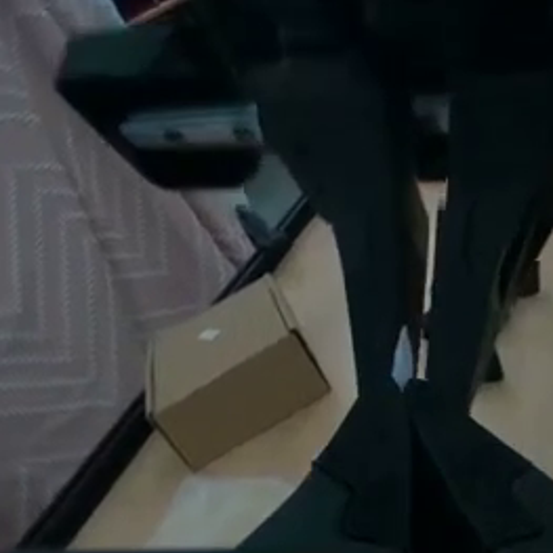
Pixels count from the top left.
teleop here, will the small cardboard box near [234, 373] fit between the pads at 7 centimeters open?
no
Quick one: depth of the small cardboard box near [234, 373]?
around 41 centimeters
